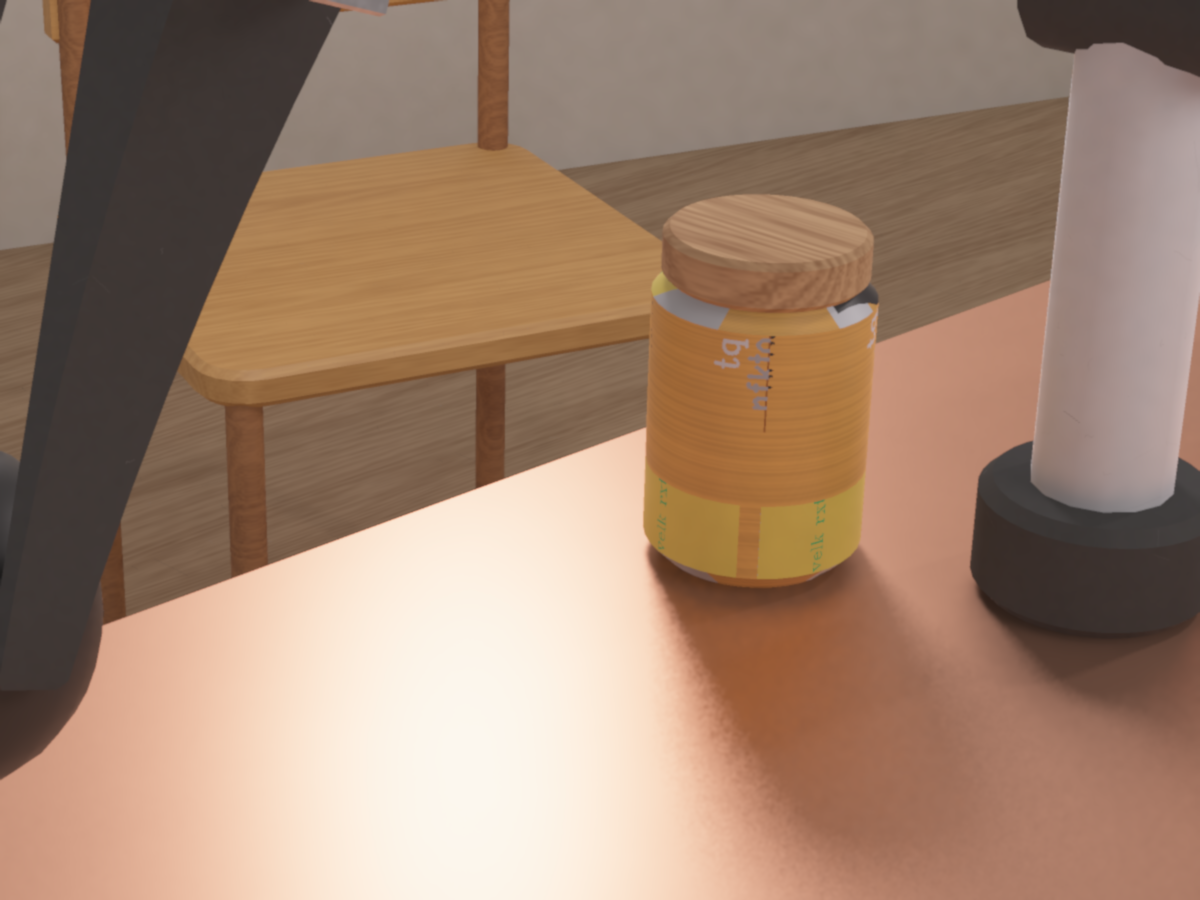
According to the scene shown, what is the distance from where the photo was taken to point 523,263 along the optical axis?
2125 mm

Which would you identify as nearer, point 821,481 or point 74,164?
point 74,164

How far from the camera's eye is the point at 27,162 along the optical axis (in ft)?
11.044

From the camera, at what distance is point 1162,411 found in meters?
0.743

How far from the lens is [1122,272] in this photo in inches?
28.44

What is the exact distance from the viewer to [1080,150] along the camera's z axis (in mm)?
718

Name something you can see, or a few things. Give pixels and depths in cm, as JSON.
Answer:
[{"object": "jar", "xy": [759, 389], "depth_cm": 74.7}]

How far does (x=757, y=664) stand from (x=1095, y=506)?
108 millimetres

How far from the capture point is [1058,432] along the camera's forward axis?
751 mm

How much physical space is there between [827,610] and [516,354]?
1252mm

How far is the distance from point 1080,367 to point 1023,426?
0.499 feet

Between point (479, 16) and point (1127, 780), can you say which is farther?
point (479, 16)

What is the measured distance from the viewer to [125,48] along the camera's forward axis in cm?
33.7

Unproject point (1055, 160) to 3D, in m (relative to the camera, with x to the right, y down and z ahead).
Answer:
(0.662, -0.421, 3.829)

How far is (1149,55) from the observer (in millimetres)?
696

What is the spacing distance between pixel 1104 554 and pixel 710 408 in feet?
0.388

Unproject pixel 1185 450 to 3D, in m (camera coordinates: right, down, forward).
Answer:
(0.194, 0.000, 0.876)

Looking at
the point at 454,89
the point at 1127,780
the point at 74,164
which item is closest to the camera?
the point at 74,164
